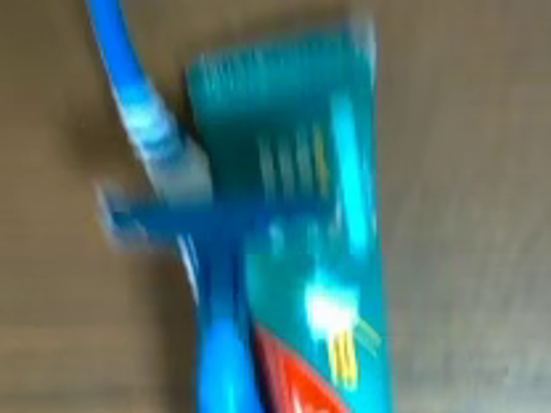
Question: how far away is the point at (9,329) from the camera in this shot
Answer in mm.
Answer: approximately 182 millimetres

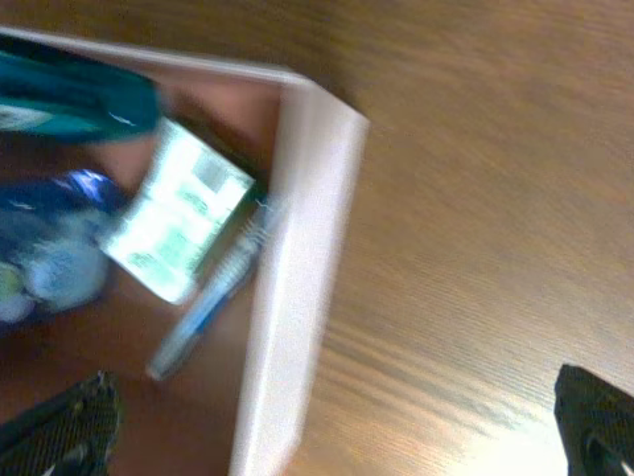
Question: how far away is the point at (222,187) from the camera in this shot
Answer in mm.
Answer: approximately 215 millimetres

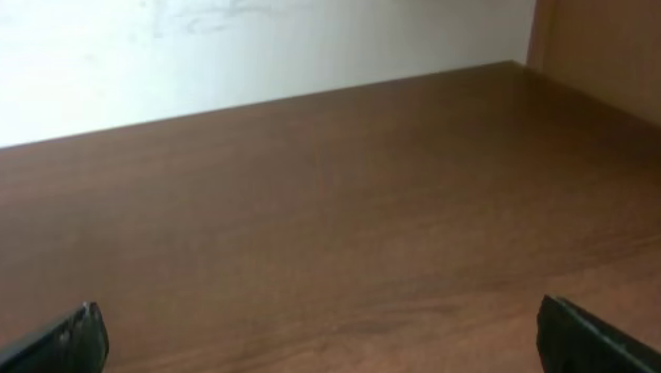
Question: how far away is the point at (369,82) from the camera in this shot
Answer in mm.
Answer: approximately 660 millimetres

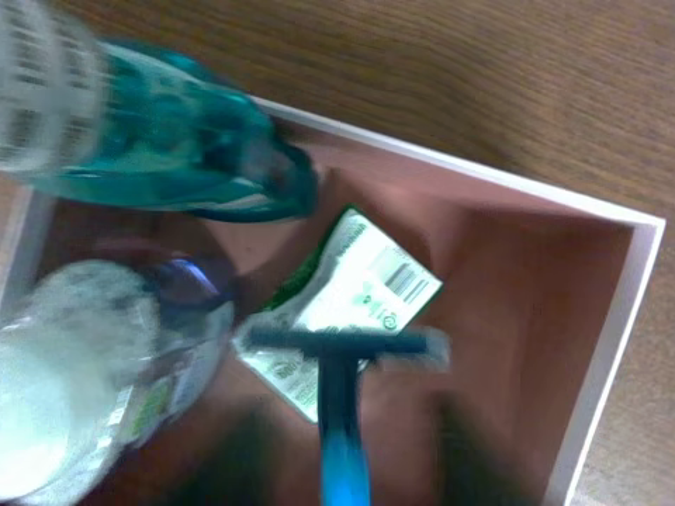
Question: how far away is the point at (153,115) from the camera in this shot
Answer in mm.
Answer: approximately 97 millimetres

